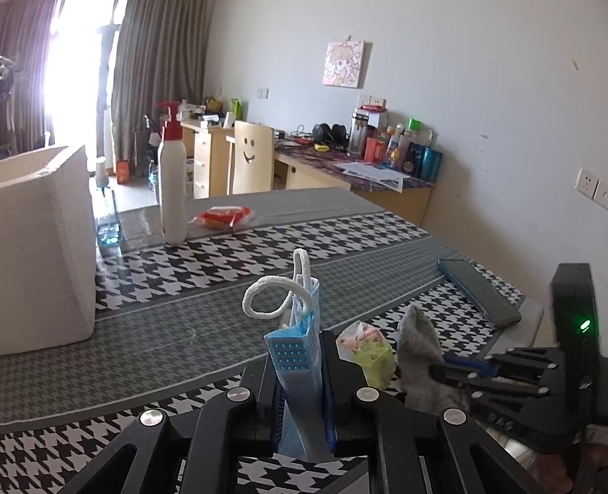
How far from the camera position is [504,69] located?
768mm

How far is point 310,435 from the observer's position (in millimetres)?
88

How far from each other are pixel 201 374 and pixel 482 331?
0.33 metres

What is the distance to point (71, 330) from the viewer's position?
0.616 feet

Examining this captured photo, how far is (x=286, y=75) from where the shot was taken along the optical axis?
183.3cm

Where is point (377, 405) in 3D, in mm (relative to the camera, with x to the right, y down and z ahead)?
(21, 43, 69)

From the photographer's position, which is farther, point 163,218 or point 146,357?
point 163,218

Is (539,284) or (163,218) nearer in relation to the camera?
(163,218)

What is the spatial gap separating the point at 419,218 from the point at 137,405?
1.27m

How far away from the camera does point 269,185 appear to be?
46.14 inches

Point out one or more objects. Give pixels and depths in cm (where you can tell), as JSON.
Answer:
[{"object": "white pump bottle", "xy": [172, 184], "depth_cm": 33.9}, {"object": "red packet", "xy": [222, 217], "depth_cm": 43.0}, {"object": "blue face mask", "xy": [296, 351], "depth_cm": 7.4}, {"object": "white storage box", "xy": [16, 248]}]

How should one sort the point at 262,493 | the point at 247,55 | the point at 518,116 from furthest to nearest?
the point at 247,55, the point at 518,116, the point at 262,493

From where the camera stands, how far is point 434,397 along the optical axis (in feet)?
0.66

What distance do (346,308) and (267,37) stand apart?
2454 mm

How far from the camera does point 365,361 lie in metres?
0.21

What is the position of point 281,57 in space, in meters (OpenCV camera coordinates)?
(-0.170, -1.457, 1.832)

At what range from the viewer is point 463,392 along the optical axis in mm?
189

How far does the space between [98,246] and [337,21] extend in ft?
5.87
